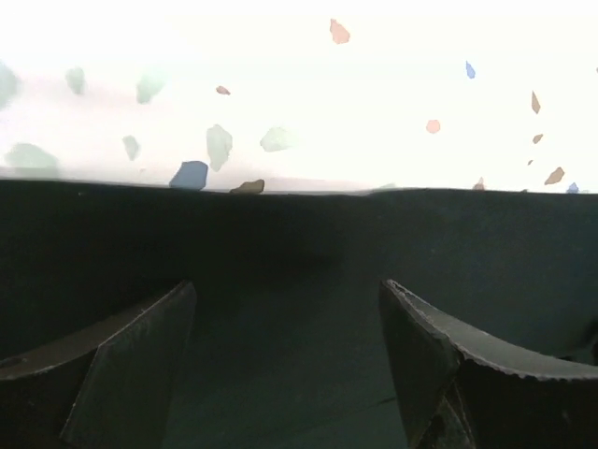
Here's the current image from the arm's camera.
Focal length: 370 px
more distant: point [311, 94] or point [542, 56] - point [542, 56]
distance camera to the black cloth located at [299, 243] - 16.5 cm
range to point [197, 271] - 15.1 cm
sensor-to-point [149, 156] distance - 13.0 cm
distance between point [354, 256] and the black cloth located at [299, 243] - 3.2 cm
proximity winner point [196, 325] vs point [0, 177] - point [0, 177]
